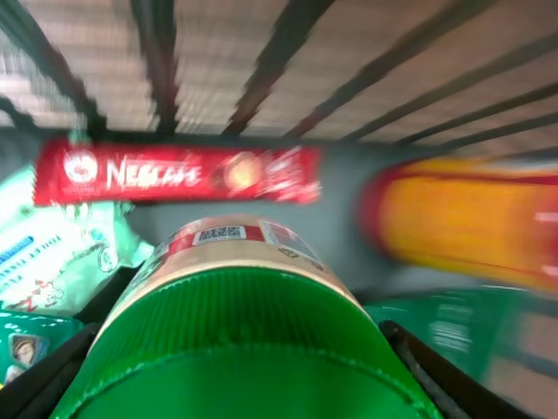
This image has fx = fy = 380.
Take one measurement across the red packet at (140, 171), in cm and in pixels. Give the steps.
Physical size ~ 15.0 cm
Endpoints: (36, 172), (316, 170)
Size in pixels = sqrt((316 - 36)**2 + (172 - 170)**2) = 280 px
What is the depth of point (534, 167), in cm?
13.2
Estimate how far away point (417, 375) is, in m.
0.069
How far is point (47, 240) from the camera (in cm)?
18.6
